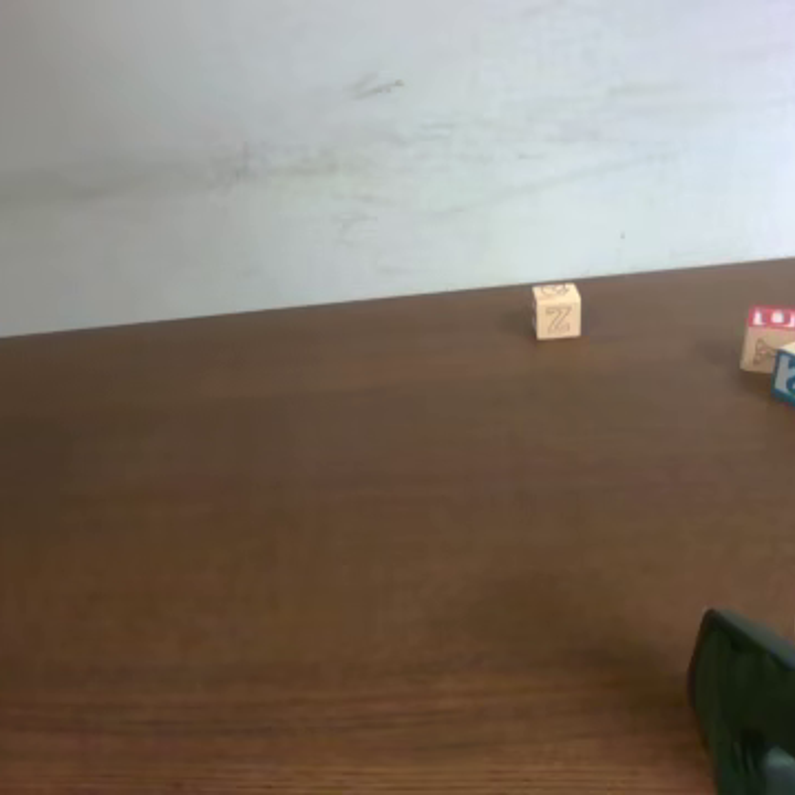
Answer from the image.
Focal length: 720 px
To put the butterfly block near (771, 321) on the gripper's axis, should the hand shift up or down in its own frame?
To aim directly at the butterfly block near (771, 321), the end effector must shift, in its own frame, down.
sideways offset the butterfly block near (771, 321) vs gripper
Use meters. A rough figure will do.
For the fingers to line up with the butterfly block near (771, 321), the hand should shift 0.26 m right.
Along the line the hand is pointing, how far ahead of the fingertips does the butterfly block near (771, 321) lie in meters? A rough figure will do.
Ignoring sideways offset, the butterfly block near (771, 321) is ahead of the fingertips along the tool axis by 0.34 m.
